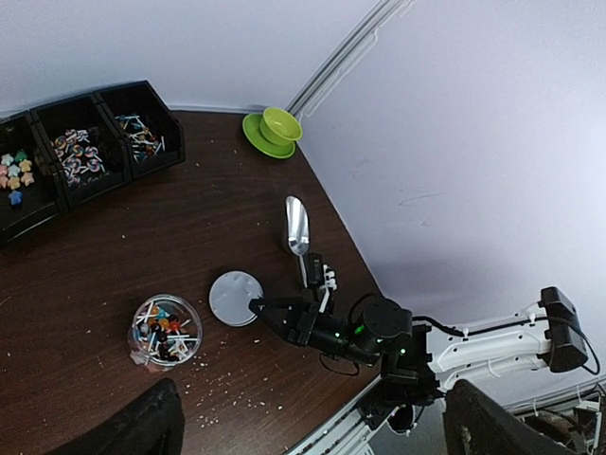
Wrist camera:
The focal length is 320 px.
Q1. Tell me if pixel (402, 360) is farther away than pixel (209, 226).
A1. Nope

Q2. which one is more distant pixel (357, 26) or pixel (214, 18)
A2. pixel (357, 26)

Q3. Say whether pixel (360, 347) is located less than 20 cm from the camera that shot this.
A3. Nope

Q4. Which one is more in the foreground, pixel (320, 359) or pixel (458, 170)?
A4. pixel (320, 359)

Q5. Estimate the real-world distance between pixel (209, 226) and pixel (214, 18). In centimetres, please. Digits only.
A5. 40.4

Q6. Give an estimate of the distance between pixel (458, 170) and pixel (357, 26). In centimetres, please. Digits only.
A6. 45.2

